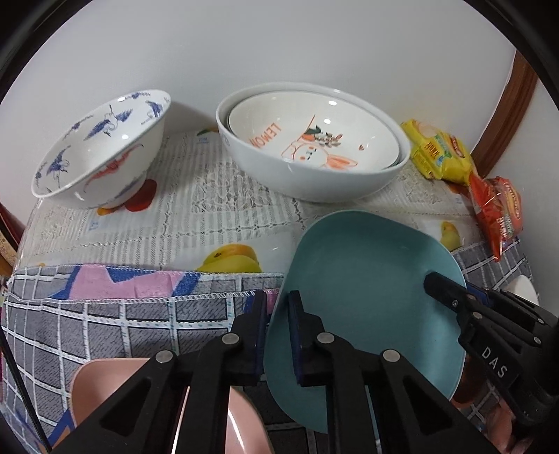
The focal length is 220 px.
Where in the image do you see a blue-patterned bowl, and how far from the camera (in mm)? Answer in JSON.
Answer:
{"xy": [101, 150], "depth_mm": 197}

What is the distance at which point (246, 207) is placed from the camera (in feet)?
0.645

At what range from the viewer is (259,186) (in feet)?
0.700

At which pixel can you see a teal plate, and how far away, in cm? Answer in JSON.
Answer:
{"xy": [367, 297], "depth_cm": 14.3}

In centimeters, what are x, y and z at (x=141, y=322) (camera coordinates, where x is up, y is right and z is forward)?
(-5.7, -9.7, 12.5)

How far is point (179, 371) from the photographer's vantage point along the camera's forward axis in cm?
6.4

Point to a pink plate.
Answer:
[96, 384]

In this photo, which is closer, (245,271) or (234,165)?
(245,271)

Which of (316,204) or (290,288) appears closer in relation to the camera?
(290,288)

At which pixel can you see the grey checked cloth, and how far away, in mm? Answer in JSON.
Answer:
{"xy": [105, 314], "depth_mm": 120}

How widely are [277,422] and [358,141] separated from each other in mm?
295

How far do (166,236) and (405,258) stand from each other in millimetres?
204

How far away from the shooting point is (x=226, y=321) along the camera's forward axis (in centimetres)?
13.8

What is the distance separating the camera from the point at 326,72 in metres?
0.224

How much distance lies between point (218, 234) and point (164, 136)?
20.1 cm

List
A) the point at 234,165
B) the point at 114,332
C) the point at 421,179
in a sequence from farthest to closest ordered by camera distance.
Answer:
the point at 421,179 > the point at 234,165 > the point at 114,332

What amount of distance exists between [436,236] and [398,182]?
0.088 metres

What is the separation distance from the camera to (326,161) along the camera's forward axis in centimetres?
22.0

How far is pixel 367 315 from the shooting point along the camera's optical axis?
0.453 ft

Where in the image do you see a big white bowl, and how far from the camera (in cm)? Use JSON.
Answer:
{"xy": [311, 175], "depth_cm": 13.8}

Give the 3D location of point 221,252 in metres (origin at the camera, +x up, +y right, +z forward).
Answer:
(-0.008, -0.043, 0.167)

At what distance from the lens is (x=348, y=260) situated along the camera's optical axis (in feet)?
0.492
